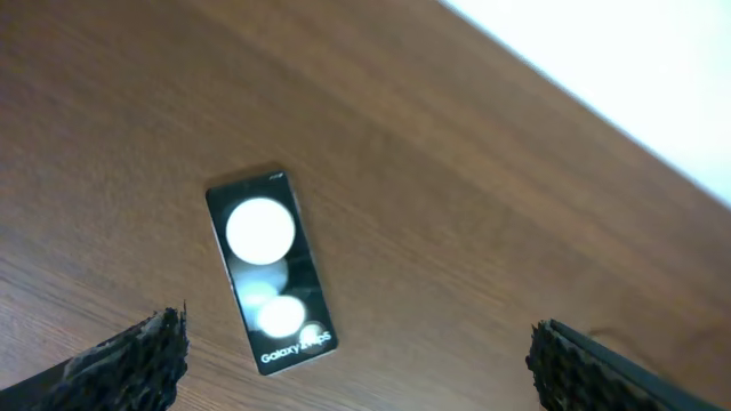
Prompt: How far do I shift left or right to line up with the flat black rectangular phone at column 271, row 271, in cm? Round it. Tell me briefly.
Response: About 8 centimetres to the left.

Prompt: Tell me the along-axis distance from the gripper's tips to the flat black rectangular phone at column 271, row 271. In cm, please. Round it. Answer in a sentence.
Response: I'd say 19 centimetres.

